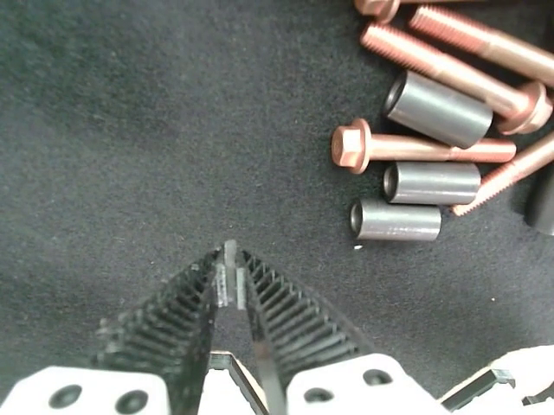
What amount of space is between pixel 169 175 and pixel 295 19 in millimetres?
73

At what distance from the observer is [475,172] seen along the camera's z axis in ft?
0.480

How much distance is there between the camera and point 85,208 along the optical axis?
0.161 m

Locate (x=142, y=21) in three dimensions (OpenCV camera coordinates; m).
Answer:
(-0.041, -0.060, 0.130)

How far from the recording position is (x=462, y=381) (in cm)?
21.1

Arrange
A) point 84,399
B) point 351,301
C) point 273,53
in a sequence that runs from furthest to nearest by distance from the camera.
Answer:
1. point 351,301
2. point 273,53
3. point 84,399

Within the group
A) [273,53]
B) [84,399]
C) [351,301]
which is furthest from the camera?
[351,301]

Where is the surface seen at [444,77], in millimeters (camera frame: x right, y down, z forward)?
(58, -41, 130)

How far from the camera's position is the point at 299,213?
0.539ft

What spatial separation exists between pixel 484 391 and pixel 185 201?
0.189 metres

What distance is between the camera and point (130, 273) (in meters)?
0.175

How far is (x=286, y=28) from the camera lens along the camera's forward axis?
5.22 inches

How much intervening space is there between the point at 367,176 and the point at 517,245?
0.255 ft

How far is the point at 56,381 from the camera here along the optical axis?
72 mm

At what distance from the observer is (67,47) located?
13.3 centimetres

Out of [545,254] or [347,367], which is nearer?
[347,367]

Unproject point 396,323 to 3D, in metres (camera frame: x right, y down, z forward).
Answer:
(0.063, 0.060, 0.194)

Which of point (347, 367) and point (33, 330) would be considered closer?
point (347, 367)

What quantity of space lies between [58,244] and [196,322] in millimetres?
104

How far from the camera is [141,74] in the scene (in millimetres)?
138

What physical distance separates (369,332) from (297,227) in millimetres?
71

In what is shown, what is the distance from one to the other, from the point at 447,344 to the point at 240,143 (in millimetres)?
147

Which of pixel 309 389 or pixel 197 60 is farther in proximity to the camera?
pixel 197 60
